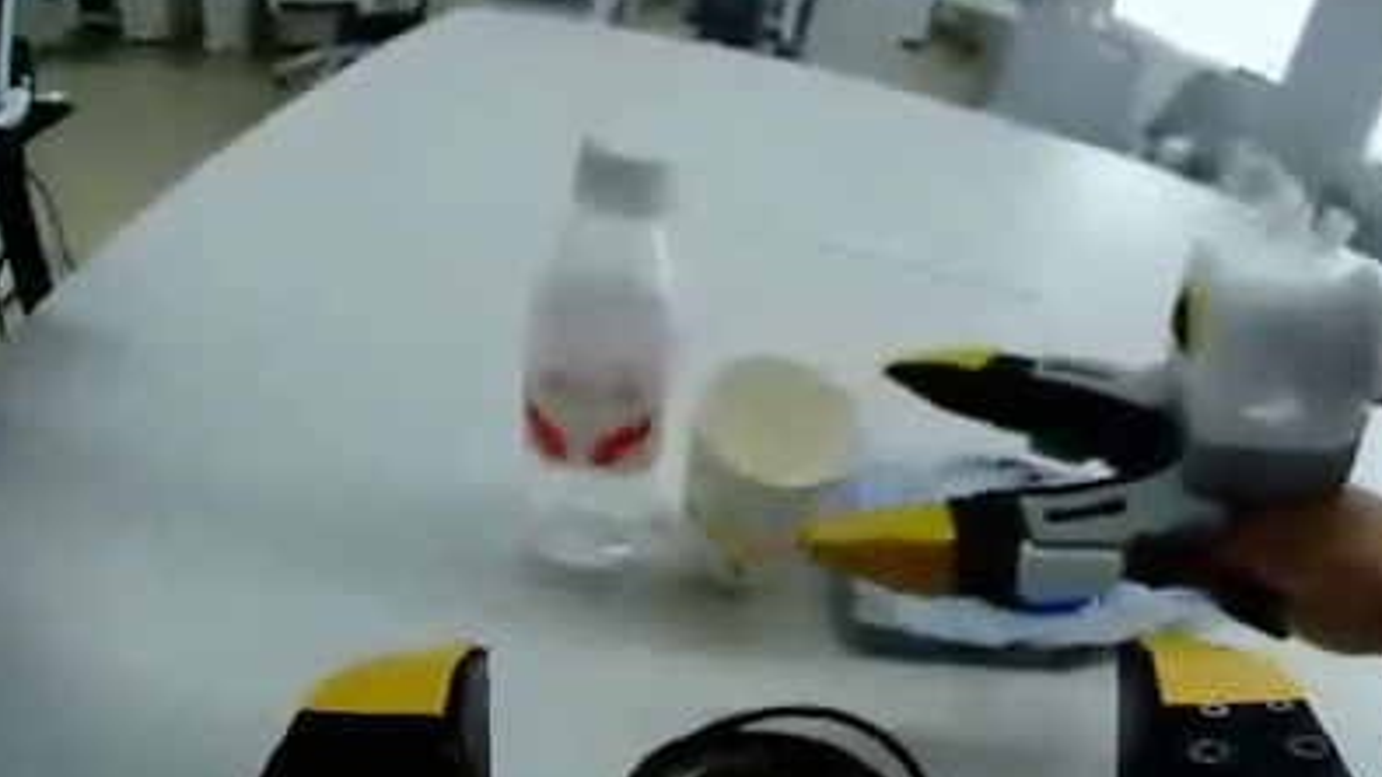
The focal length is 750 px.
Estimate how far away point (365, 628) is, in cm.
24.0
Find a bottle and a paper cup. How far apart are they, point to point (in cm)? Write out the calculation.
Bottle: pixel (603, 313), depth ≈ 22.8 cm
Paper cup: pixel (771, 428), depth ≈ 27.7 cm
Difference in the image plane ≈ 6.6 cm
Depth difference = 27.7 - 22.8 = 4.9 cm
Distance = √(difference in the image plane² + depth difference²) = √(6.6² + 4.9²) = 8.2 cm
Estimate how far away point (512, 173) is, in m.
0.570
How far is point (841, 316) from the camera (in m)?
0.506
